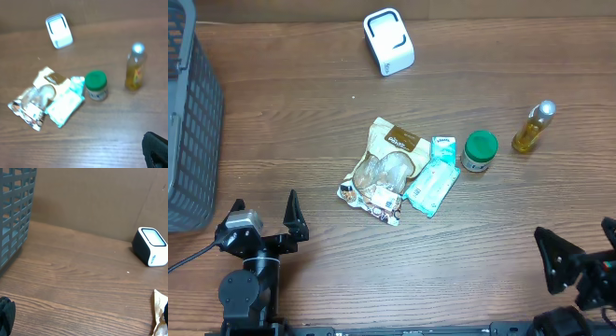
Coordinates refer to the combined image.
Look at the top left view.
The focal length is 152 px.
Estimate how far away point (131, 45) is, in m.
0.596
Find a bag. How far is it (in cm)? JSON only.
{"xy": [38, 101], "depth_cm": 52.9}
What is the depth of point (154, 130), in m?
0.409
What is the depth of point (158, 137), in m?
0.082
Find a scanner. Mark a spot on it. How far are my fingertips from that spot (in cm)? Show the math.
Where the fingertips would meet: at (69, 139), depth: about 9.5 cm
Scanner: at (58, 30), depth: about 65.7 cm
Ahead = object depth - fingertip depth = 65.7 - 9.5 = 56.2 cm
Right of the fingertips: about -4.8 cm
Down from the fingertips: about -26.4 cm
Distance = sqrt(ahead^2 + right^2 + down^2) = sqrt(56.2^2 + (-4.8)^2 + (-26.4)^2) = 62.3 cm
